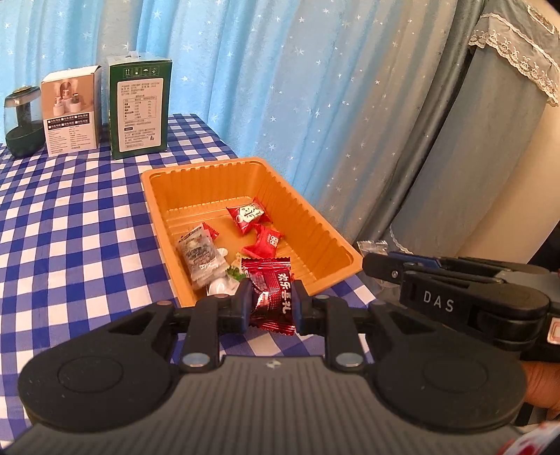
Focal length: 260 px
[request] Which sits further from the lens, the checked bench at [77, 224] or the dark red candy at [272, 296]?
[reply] checked bench
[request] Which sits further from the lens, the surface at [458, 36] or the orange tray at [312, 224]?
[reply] surface at [458, 36]
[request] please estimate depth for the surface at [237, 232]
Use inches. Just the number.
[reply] 15.3
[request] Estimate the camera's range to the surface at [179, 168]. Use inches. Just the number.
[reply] 14.8
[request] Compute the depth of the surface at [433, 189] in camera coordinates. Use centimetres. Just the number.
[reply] 95.0
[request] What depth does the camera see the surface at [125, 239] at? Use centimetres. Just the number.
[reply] 32.5
